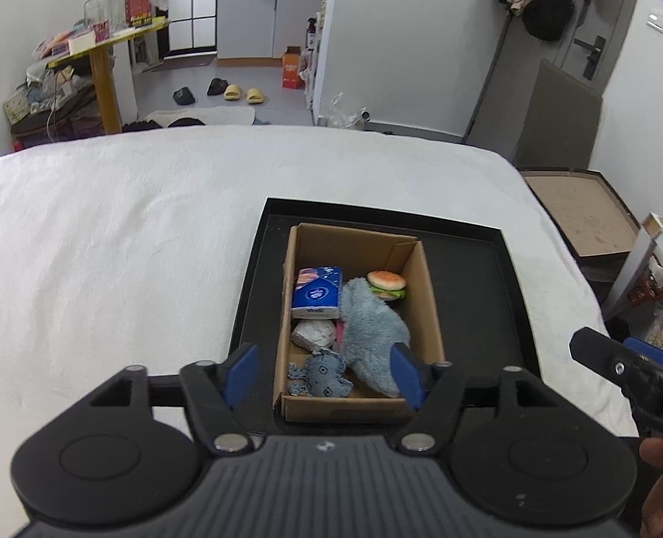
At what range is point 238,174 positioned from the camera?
53.0 cm

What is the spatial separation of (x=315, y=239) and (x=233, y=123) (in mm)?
1329

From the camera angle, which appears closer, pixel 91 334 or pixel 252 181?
pixel 91 334

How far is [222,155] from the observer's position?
56.1 centimetres

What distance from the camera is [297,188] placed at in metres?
0.52

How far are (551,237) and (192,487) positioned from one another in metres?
0.68

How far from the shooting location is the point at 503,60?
114.3 cm

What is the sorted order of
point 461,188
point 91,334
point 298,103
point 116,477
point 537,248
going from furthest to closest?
point 298,103 > point 461,188 > point 537,248 > point 91,334 > point 116,477

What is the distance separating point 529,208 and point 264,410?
62.8cm

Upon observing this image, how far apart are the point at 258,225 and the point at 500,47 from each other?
1567 millimetres

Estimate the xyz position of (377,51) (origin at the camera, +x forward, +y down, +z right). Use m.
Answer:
(1.203, -0.994, 0.215)

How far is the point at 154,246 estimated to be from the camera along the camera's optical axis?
0.41 meters

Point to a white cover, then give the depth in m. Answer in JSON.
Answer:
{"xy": [114, 244], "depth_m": 0.397}

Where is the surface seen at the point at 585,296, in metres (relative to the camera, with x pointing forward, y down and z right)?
(0.435, 0.046, 0.452)

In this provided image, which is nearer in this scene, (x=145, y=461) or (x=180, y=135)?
(x=145, y=461)

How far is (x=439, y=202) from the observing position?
0.55 metres

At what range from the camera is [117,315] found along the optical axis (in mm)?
329

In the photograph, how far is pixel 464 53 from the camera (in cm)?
118.8
